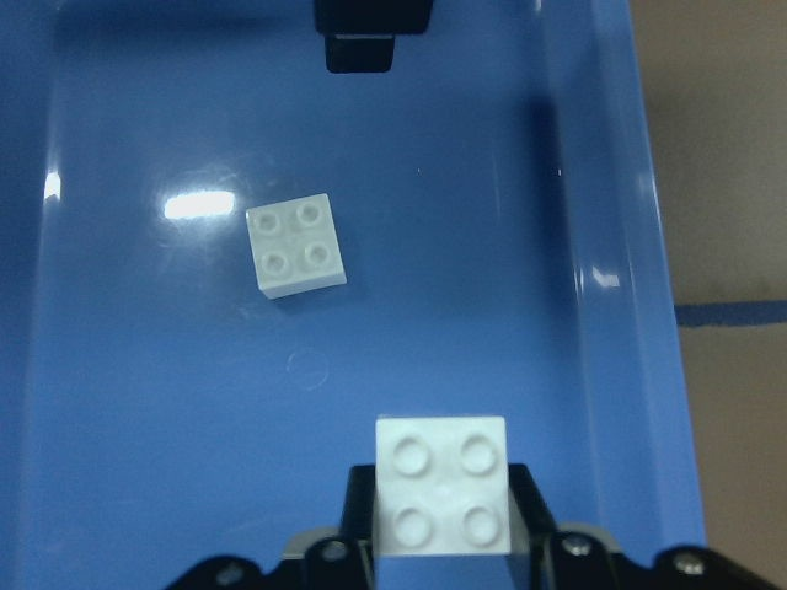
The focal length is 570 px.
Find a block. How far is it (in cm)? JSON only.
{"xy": [440, 466], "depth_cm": 14.0}
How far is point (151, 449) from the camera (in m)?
0.220
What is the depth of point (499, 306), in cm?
23.2
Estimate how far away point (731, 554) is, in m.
0.217
